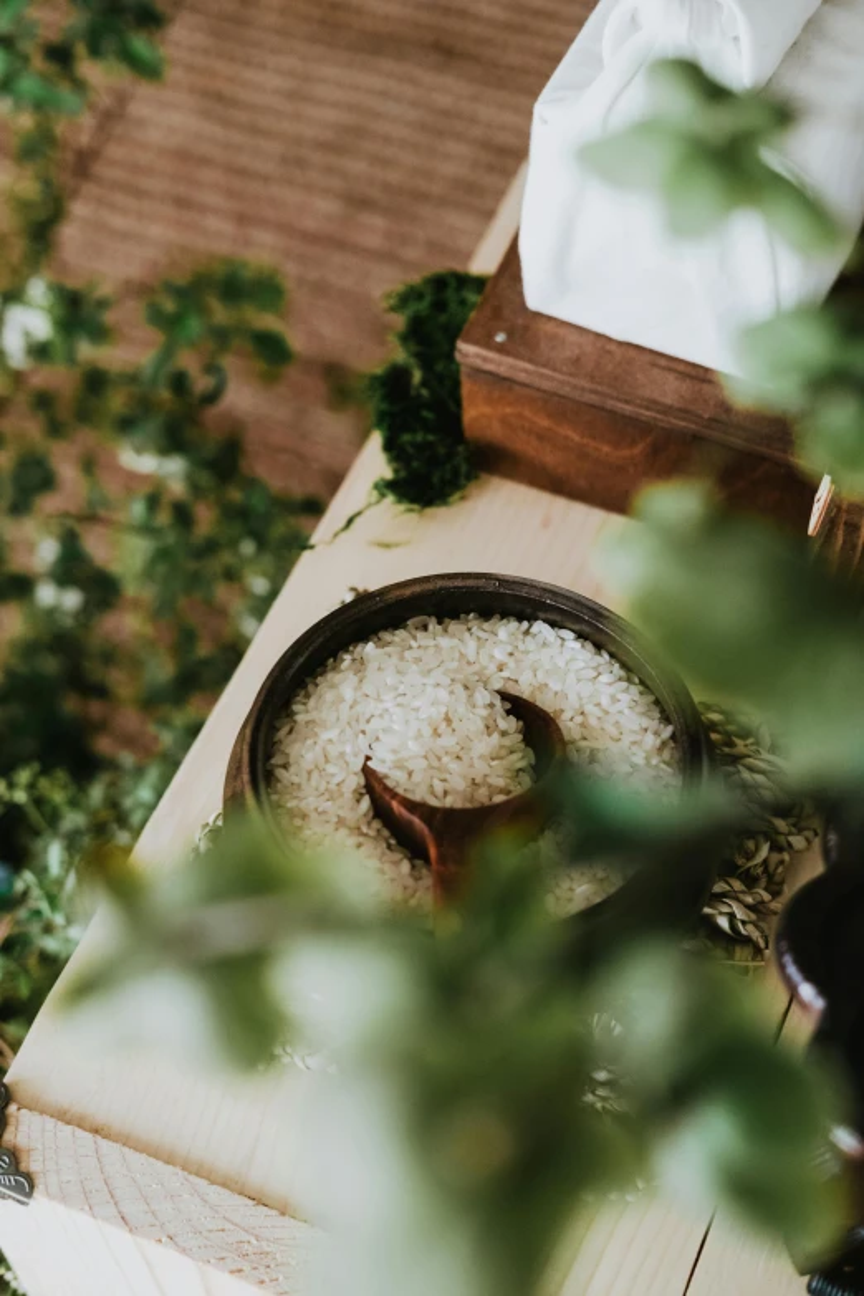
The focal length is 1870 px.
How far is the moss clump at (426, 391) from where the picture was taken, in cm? 108.8 cm.
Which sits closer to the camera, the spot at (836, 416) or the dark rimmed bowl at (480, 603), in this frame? The spot at (836, 416).
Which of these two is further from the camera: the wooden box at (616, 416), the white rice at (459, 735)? The wooden box.
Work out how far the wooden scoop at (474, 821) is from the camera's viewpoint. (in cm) 77.1 cm.
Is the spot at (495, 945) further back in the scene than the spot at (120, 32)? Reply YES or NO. NO.
